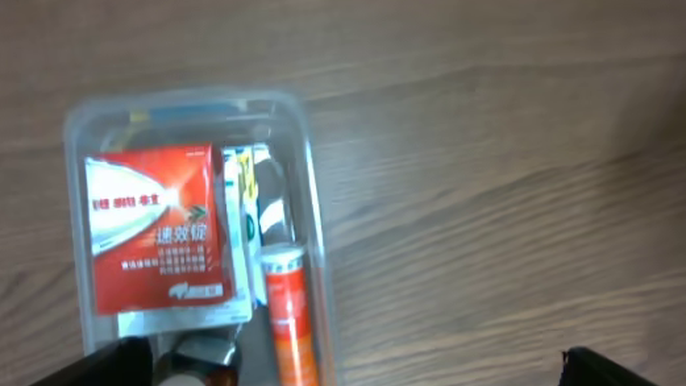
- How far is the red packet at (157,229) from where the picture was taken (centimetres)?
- Around 23 centimeters.
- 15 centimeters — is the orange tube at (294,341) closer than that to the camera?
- no
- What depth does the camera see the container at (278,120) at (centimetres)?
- Around 35 centimeters.
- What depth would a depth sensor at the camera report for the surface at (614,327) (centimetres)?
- About 38 centimeters.
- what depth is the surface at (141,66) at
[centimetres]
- Somewhere near 34 centimeters.
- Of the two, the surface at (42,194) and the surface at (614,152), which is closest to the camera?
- Going with the surface at (42,194).
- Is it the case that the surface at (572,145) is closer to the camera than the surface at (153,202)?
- no
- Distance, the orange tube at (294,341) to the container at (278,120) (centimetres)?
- Roughly 17 centimeters in a straight line.
